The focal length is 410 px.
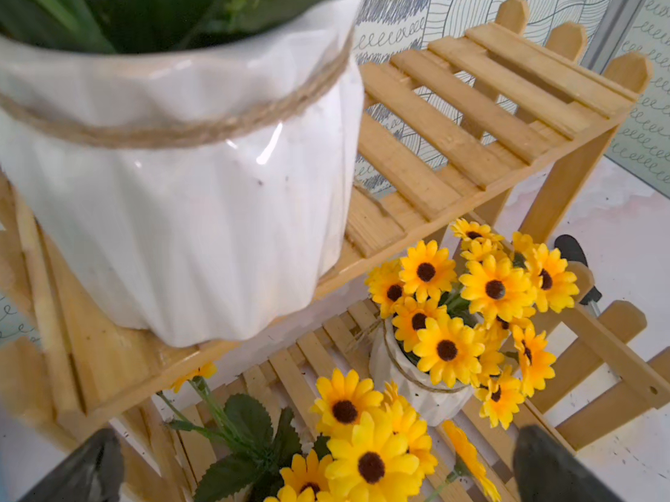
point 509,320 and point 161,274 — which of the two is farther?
point 509,320

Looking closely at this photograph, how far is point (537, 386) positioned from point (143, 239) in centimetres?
24.8

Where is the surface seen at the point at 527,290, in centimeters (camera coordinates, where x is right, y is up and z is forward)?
(11.1, -2.1, 24.3)

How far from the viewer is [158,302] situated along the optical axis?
99 millimetres

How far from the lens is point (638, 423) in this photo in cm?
40.5

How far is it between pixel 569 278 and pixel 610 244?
1.180 feet

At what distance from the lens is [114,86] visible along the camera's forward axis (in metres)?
0.060

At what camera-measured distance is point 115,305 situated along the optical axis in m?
0.108

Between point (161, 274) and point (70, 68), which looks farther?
point (161, 274)

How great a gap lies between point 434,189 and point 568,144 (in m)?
0.082

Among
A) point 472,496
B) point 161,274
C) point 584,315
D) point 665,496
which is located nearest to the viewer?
point 161,274

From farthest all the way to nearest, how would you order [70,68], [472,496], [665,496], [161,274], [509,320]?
[665,496], [472,496], [509,320], [161,274], [70,68]

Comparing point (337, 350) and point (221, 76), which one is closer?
point (221, 76)

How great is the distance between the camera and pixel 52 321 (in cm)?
11.3

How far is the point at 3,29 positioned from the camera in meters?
0.062

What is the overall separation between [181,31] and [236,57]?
0.037ft

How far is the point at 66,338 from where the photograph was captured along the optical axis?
0.113 metres

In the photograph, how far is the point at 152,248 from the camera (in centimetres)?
8.4

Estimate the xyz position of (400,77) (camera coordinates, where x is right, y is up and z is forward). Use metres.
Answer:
(0.036, 0.090, 0.221)

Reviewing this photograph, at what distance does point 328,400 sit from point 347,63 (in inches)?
6.28

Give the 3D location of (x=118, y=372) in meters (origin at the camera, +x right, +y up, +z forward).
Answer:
(-0.061, -0.031, 0.114)

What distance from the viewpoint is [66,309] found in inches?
4.62

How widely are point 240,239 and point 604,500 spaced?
0.265 ft
